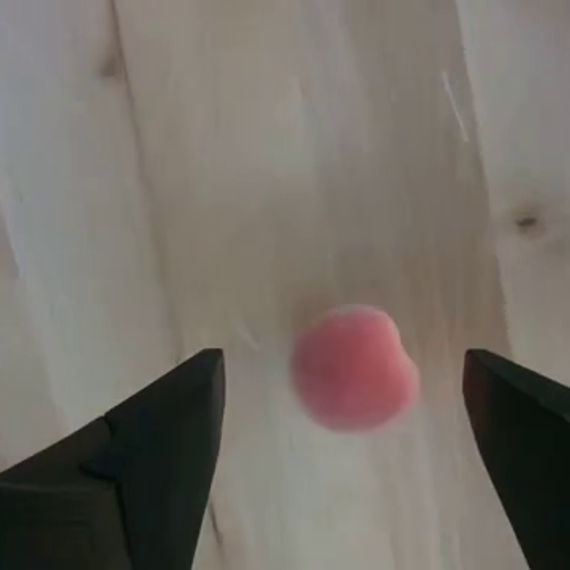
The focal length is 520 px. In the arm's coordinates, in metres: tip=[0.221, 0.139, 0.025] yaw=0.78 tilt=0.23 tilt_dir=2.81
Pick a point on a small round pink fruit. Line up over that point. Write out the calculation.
Small round pink fruit: at (355, 368)
Going straight down, the gripper lands at: (360, 337)
Gap right in the image ≈ -0.001 m
Gap up in the image ≈ -0.008 m
Image right, in the arm's axes = (cos(yaw), sin(yaw)) = (cos(0.78), sin(0.78)) = (0.711, 0.703)
Image up, in the arm's axes = (-sin(yaw), cos(yaw)) = (-0.703, 0.711)
Move = gap right × image right + gap up × image up = -0.001 × (0.711, 0.703) + (-0.008) × (-0.703, 0.711) = (0.005, -0.006) m
Goal = tip + move = (0.221, 0.139) + (0.005, -0.006) = (0.226, 0.133) m
Length of the move = √(0.005² + (-0.006)²) = 0.008 m
Lined up already (within 0.02 m)? 0.008 < 0.02, so yes
